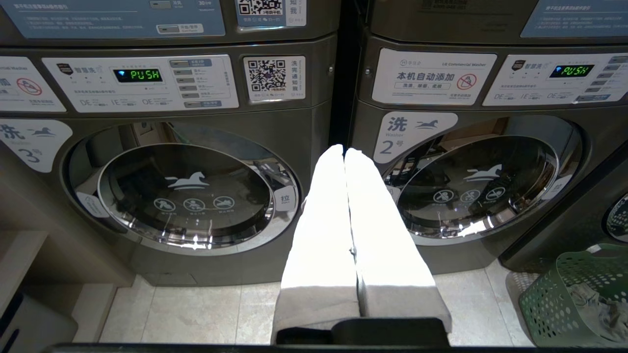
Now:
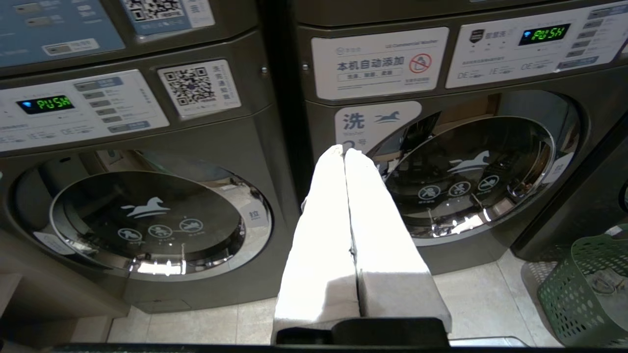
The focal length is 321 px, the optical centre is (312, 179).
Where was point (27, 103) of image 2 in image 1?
[122, 72]
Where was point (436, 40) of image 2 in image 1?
[484, 64]
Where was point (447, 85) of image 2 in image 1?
[484, 103]
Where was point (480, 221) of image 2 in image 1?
[483, 227]
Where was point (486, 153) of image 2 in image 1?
[499, 166]
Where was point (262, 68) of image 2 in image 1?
[330, 67]
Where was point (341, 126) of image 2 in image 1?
[385, 127]
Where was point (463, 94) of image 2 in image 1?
[495, 112]
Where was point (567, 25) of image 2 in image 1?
[591, 66]
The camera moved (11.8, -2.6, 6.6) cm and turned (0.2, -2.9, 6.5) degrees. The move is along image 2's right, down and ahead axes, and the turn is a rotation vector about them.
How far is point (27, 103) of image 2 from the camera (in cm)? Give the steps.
Same point in image 1: (122, 72)
Lens distortion: small
With the camera's turn undone = (122, 72) rotated by (-0.2, 2.9, -6.5) degrees = (133, 97)
Shift in x = 133 − 27 = 106 px
Pixels from centre = 133 − 312 = -179 px
Depth = (focal length × move right − pixels from centre × move ahead) / shift = (321 × 11.8 − (-179) × 6.6) / 106 = (3787.8 − (-1181.4)) / 106 = 4969.2 / 106 = 46.9 cm
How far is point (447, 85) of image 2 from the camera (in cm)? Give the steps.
Same point in image 1: (484, 103)
Lens distortion: small
With the camera's turn undone = (484, 103) rotated by (-0.2, 2.9, -6.5) degrees = (495, 82)
Shift in x = 495 − 447 = 48 px
Pixels from centre = 495 − 312 = 183 px
Depth = (focal length × move right − pixels from centre × move ahead) / shift = (321 × 11.8 − 183 × 6.6) / 48 = (3787.8 − 1207.8) / 48 = 2580 / 48 = 53.8 cm
